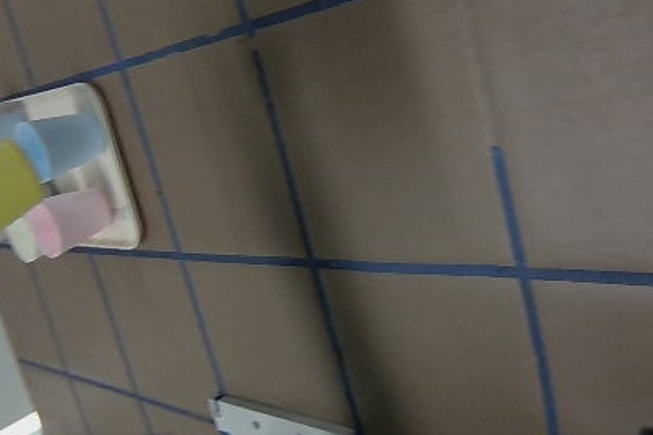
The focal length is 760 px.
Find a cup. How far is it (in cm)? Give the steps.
Location: (62, 143)
Endpoints: (50, 118), (74, 166)
Size in pixels = √((74 - 50)² + (166 - 118)²) = 54 px
Physical size ≈ 6.4 cm
Distance = focal length · physical size / size in pixels = 760 · 6.4 / 54 = 90.1 cm
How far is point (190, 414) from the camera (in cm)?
105.1
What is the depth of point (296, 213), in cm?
74.5
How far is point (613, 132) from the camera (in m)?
0.495
